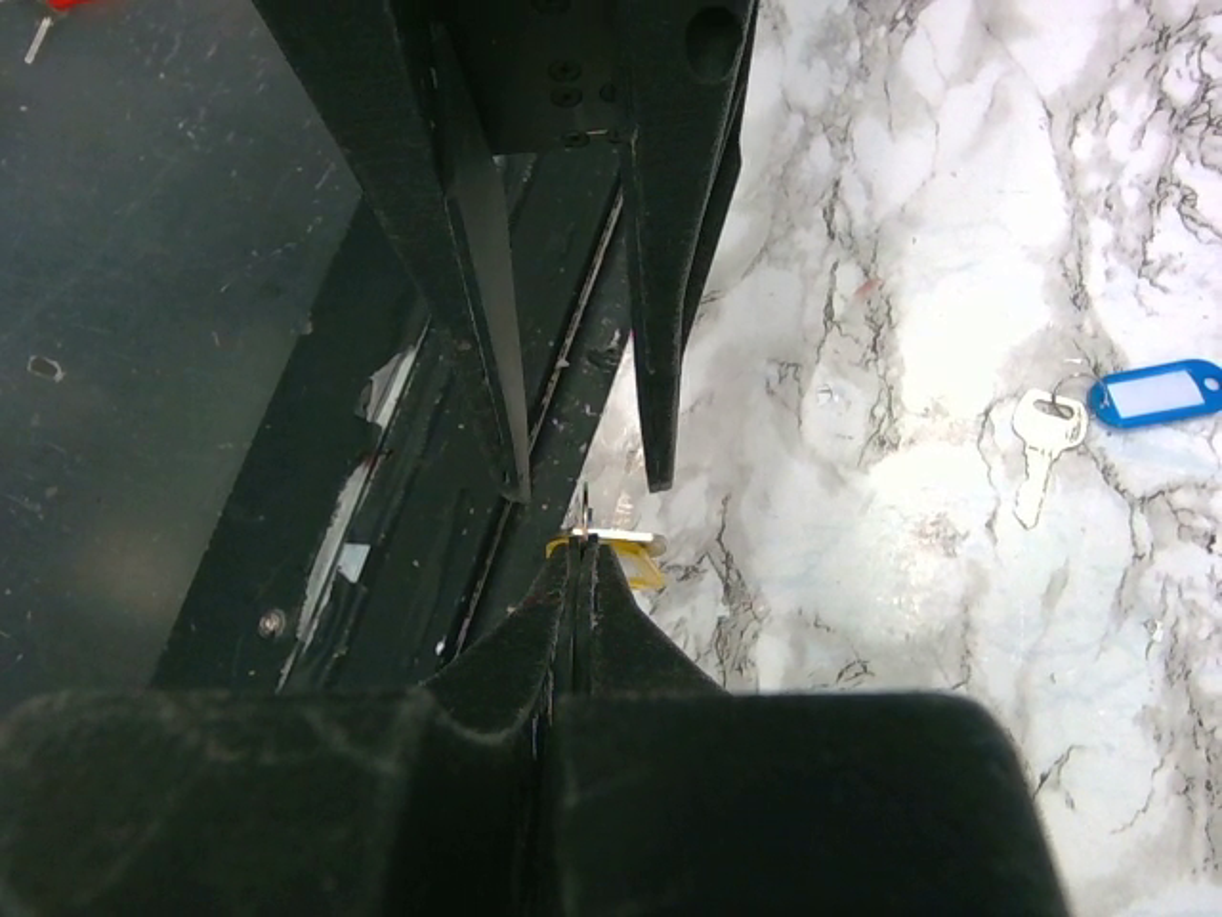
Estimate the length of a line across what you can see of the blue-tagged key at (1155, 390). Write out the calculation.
True span ≈ 2.1 cm
Endpoints: (1151, 368), (1161, 423)
Span in pixels = sqrt((1161 - 1151)^2 + (423 - 368)^2) = 56 px
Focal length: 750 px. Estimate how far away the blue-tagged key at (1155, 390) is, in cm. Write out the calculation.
Depth = focal length * true span / span in pixels = 750 * 2.1 / 56 = 28.1 cm
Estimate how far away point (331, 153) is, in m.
0.384
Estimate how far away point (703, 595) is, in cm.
28.8
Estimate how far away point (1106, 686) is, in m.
0.254
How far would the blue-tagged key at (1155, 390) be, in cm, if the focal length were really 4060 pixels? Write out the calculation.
Depth = focal length * true span / span in pixels = 4060 * 2.1 / 56 = 152.2 cm
